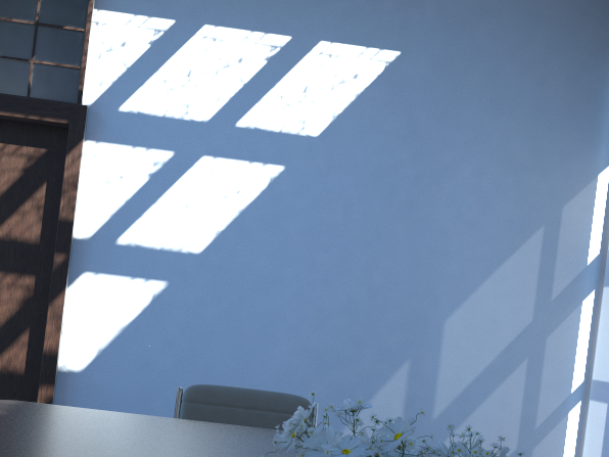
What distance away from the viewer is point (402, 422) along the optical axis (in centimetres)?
102

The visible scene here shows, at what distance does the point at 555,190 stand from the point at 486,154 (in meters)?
0.53

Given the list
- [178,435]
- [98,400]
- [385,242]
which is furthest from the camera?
[385,242]

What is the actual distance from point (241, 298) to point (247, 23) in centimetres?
181

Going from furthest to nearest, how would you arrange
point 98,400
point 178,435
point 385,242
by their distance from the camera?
1. point 385,242
2. point 98,400
3. point 178,435

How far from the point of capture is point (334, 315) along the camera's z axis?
604 cm

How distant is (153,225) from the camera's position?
592cm

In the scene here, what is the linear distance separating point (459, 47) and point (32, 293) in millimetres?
3277

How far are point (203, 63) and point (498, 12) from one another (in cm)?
200

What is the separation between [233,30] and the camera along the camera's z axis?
611 cm

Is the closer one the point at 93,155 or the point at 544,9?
the point at 93,155

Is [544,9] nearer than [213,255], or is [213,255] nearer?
[213,255]

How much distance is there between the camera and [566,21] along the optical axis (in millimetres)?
6441

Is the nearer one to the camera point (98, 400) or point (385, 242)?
point (98, 400)

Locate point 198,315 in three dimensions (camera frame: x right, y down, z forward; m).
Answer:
(-0.69, 0.57, 5.91)

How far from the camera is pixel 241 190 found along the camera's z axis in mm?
6024

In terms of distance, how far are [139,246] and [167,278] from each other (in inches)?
10.8

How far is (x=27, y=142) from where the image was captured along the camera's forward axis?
5900 mm

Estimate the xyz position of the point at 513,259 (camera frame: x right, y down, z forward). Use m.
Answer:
(1.40, 0.21, 6.25)

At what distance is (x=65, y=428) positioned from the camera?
2.56m

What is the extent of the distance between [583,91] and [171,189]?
2.86 metres

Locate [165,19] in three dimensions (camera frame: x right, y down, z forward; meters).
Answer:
(-0.92, -1.36, 6.05)

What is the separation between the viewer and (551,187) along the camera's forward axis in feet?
20.8
